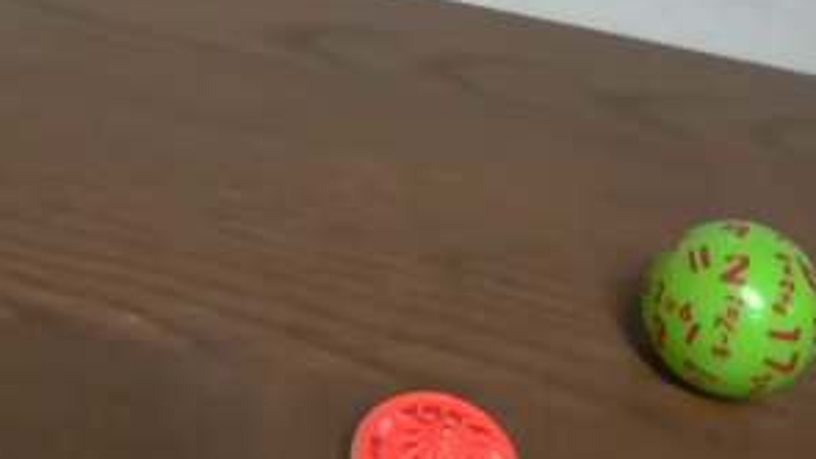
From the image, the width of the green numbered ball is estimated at 6.5 cm.
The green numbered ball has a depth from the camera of 31.6 cm.
